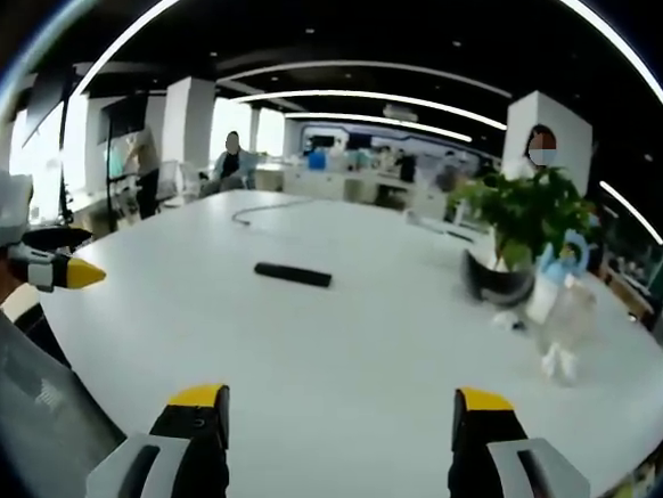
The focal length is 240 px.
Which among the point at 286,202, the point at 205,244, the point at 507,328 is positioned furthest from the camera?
the point at 286,202

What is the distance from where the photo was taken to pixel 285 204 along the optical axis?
1015 mm

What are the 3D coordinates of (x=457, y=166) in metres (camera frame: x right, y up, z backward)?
(1.774, 1.220, -2.984)

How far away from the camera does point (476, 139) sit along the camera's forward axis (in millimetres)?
4714

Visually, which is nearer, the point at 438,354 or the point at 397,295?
the point at 438,354

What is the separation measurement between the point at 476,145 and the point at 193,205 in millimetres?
6047

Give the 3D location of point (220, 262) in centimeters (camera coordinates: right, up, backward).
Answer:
(-23.5, -2.5, -47.3)

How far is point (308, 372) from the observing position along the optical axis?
24.7 cm

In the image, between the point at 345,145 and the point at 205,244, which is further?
the point at 345,145

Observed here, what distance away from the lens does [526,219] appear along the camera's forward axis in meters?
0.364

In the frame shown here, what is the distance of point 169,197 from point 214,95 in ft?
7.669

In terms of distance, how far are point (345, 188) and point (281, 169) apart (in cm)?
90.8

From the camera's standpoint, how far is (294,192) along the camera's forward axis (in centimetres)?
304.8

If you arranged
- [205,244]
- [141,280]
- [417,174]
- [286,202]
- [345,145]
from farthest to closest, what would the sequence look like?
[345,145] → [417,174] → [286,202] → [205,244] → [141,280]

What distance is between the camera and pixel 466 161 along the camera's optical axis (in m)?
4.505

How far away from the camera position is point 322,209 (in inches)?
38.94

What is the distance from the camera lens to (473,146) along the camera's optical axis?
471.3 centimetres

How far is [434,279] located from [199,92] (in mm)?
4781

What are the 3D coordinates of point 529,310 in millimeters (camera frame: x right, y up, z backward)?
(392, -110, -348)

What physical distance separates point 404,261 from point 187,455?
22.44 inches

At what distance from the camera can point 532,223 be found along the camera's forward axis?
0.355 m

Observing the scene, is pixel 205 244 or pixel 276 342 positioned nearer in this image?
pixel 276 342

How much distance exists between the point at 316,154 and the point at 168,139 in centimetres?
280.5
